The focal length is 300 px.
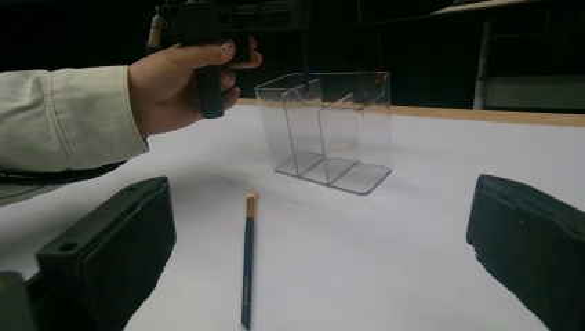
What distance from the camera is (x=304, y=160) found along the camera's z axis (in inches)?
12.48

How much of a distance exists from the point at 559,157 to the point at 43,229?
539 millimetres

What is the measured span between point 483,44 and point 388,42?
1.878 ft

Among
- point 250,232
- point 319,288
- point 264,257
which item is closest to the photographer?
point 319,288

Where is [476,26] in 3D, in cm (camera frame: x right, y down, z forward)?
(88.6, -66.5, 142.7)

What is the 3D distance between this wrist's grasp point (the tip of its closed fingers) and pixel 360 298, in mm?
113

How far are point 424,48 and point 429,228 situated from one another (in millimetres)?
1619

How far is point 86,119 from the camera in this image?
0.905ft

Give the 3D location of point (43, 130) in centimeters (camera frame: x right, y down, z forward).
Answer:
(-22.3, -3.1, 26.6)

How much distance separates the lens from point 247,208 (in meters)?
0.288

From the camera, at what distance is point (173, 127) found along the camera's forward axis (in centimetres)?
32.7

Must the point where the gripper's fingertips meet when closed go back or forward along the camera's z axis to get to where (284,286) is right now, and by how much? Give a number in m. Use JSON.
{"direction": "forward", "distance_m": 0.093}

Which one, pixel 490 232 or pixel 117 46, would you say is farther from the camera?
pixel 117 46

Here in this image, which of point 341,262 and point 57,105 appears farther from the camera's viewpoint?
point 57,105

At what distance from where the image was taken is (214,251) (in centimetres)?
25.0

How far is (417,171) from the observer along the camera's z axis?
1.009ft

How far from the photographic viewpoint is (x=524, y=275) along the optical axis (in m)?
0.070

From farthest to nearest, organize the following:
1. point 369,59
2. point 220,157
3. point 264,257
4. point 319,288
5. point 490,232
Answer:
point 369,59 → point 220,157 → point 264,257 → point 319,288 → point 490,232

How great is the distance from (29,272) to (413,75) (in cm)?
183.5

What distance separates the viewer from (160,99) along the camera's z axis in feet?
0.989

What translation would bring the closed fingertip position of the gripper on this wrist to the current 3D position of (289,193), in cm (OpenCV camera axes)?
(-1.2, 2.3, 19.9)

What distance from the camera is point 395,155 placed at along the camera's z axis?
1.141 ft

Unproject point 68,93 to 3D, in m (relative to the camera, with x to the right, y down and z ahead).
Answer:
(-0.202, -0.065, 0.269)

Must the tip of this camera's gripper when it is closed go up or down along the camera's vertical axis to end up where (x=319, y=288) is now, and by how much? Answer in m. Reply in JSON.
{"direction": "down", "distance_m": 0.076}

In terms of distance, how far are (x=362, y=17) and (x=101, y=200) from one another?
183.9cm

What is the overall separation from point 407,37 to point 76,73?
175.6 cm

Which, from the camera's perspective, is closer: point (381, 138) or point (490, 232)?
point (490, 232)
